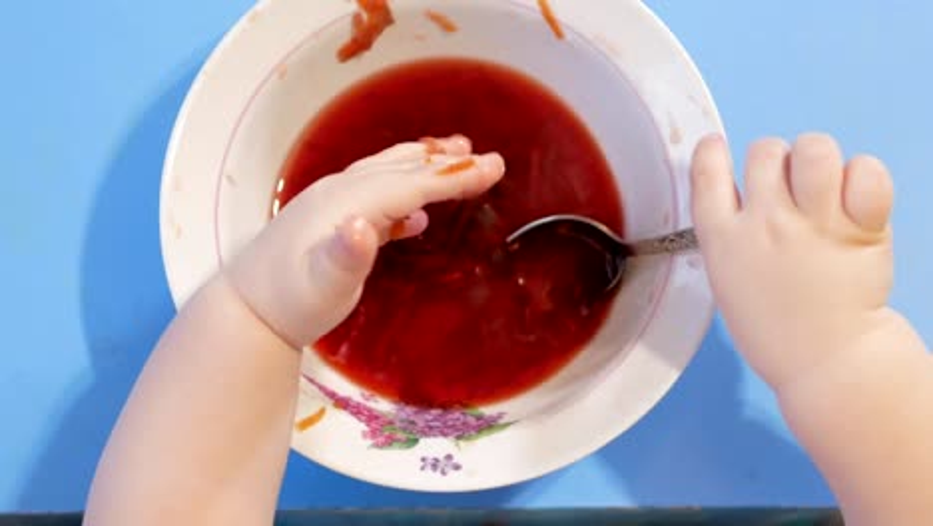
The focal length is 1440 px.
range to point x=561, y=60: 0.589 m
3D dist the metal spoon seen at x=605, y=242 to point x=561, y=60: 0.077 m
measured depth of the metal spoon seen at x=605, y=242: 0.602 m
